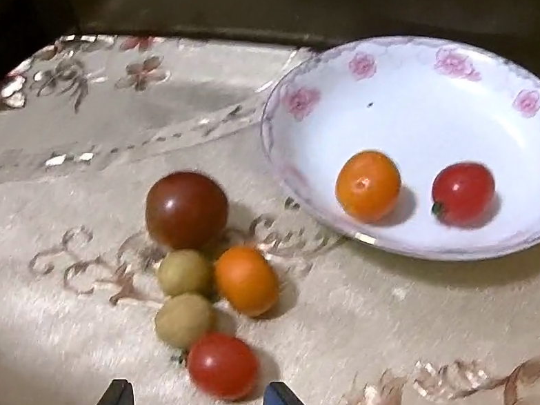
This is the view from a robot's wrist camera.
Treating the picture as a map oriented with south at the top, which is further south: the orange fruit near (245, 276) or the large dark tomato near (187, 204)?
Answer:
the large dark tomato
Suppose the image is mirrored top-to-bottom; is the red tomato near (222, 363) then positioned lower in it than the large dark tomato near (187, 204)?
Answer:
no
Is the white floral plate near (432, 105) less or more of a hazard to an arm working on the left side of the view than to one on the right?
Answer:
less
